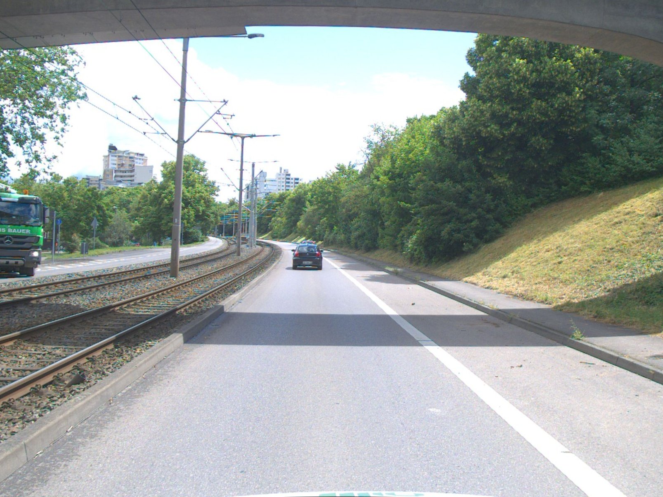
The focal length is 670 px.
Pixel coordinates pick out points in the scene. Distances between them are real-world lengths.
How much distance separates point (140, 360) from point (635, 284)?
500 inches

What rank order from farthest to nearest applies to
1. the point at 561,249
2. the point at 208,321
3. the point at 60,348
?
the point at 561,249, the point at 208,321, the point at 60,348

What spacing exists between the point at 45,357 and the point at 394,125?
63069mm

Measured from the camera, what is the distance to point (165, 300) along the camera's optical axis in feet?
62.3

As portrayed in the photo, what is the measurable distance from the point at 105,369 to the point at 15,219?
781 inches

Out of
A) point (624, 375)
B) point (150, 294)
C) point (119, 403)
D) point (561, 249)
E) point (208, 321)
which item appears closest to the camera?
point (119, 403)

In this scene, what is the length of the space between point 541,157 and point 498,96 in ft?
11.0

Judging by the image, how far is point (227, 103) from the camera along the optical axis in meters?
28.2

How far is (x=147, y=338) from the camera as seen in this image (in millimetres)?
11726

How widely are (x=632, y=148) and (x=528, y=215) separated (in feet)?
17.4

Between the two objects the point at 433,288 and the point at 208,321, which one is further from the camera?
the point at 433,288

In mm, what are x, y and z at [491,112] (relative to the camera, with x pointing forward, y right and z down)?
(30965, 7420, -6008)

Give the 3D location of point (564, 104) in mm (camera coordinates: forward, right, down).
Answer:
(29444, 10300, -6066)

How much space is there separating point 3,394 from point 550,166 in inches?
1130

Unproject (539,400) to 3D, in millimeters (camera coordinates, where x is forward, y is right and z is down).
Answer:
(6984, 2173, 1511)

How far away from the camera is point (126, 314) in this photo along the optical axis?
1526cm

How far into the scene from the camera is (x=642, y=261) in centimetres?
1941

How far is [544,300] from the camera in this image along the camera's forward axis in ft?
56.5

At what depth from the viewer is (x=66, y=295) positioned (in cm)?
1823

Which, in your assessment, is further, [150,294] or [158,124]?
[158,124]

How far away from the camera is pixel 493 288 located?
22.0m

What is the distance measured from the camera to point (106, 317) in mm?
14577

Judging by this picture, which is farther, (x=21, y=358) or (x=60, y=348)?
(x=60, y=348)
